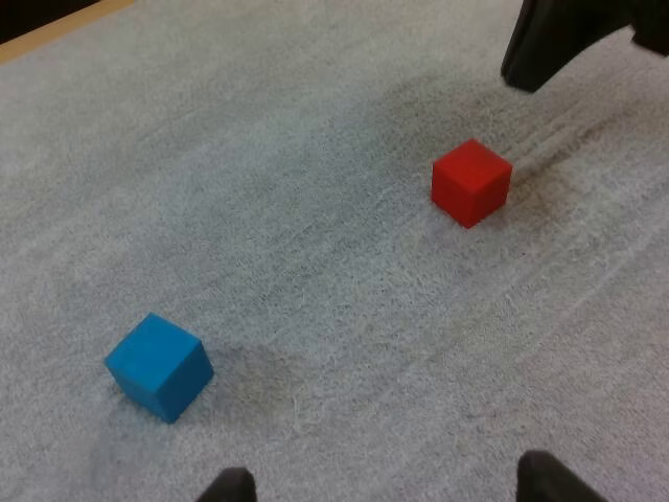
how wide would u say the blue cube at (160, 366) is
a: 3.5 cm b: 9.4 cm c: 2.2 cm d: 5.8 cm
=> a
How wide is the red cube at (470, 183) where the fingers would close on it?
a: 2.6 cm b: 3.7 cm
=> b
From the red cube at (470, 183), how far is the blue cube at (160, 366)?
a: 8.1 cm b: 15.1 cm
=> b
